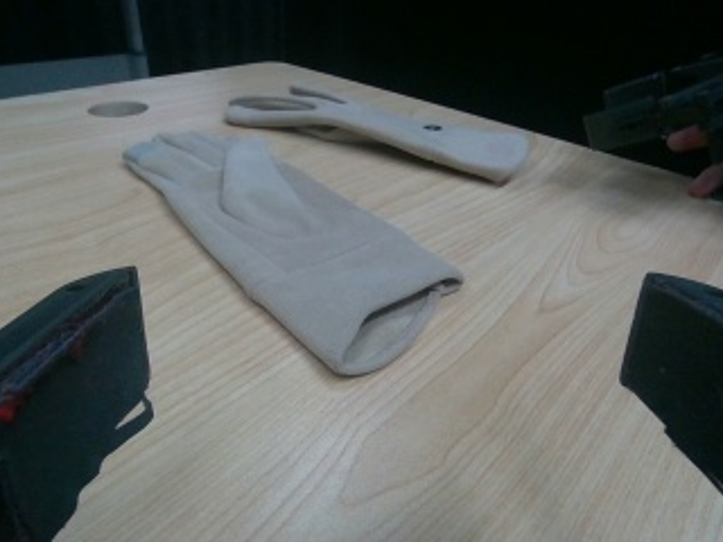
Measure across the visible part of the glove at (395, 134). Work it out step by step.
Physical size ≈ 24.1 cm
Opposite edges: (233, 100), (523, 161)
Size in pixels = √((523 - 233)² + (161 - 100)²) = 296 px
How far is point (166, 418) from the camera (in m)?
0.158
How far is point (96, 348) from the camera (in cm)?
7.1
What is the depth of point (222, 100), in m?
0.466
